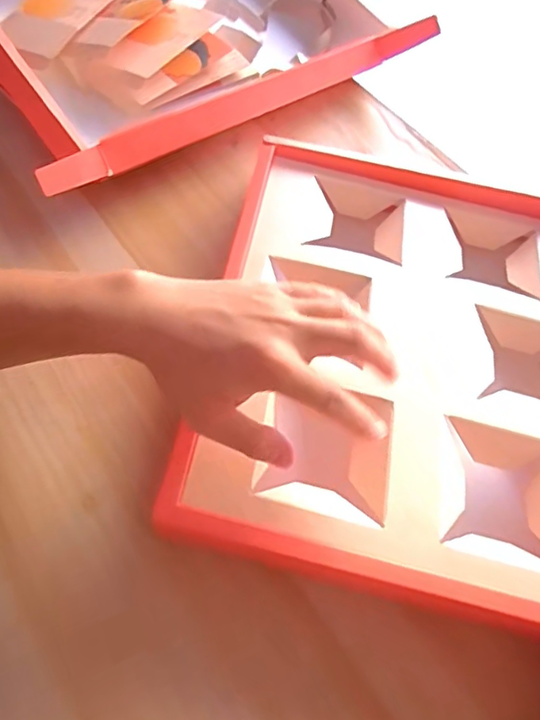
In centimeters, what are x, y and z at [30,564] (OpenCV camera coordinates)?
(-16.4, 13.8, 39.6)

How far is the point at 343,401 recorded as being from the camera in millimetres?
346

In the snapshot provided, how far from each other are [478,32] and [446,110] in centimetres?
44.0

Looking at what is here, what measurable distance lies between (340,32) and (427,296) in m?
0.431

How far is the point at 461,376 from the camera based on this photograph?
1.484 feet

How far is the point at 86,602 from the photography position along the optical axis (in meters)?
0.386

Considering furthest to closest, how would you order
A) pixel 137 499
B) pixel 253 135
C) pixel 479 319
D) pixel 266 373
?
pixel 253 135, pixel 479 319, pixel 137 499, pixel 266 373

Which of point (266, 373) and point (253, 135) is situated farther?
point (253, 135)

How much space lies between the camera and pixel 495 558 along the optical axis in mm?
396

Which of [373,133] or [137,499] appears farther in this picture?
[373,133]

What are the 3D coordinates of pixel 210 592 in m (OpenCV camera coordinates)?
(-0.040, 0.150, 0.393)

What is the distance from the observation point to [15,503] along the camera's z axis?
0.417 meters

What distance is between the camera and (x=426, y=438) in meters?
0.421

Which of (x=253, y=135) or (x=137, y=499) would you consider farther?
(x=253, y=135)

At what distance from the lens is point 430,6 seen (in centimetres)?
235.8

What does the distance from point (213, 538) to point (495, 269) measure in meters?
0.352

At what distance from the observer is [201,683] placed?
1.230 ft

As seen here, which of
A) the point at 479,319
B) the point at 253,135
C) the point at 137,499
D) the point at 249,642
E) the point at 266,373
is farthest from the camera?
the point at 253,135

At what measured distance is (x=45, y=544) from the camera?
1.328 ft

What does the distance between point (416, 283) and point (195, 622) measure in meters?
0.305

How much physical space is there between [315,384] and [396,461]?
0.348ft

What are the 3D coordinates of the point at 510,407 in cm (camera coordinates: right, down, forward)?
(17.8, 3.3, 44.8)

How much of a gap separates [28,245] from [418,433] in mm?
400
